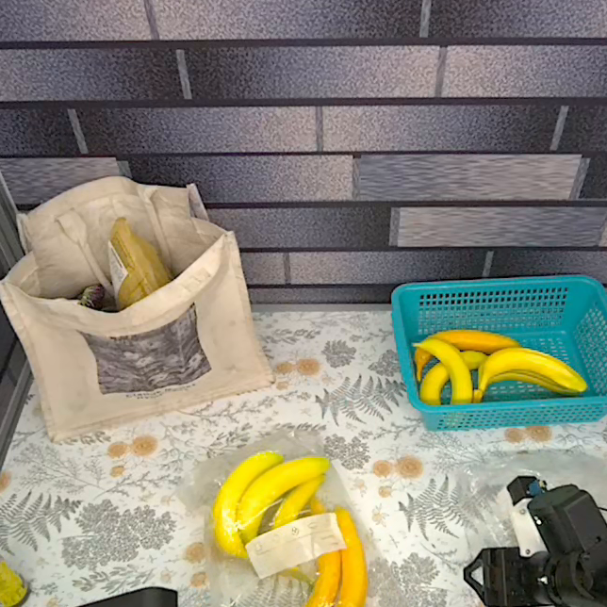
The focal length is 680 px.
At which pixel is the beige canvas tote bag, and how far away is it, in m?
(198, 339), 0.988 m
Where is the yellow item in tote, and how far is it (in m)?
(146, 269), 0.957 m
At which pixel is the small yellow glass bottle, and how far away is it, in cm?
(2, 581), 84.0 cm
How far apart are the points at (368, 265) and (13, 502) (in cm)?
68.3
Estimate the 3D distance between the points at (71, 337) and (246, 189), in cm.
37.6
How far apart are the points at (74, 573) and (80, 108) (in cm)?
65.2
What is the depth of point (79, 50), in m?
0.913
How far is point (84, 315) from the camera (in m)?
0.838
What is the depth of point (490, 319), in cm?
117.5
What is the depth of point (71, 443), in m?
1.055
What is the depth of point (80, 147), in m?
1.028
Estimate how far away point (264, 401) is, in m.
1.102
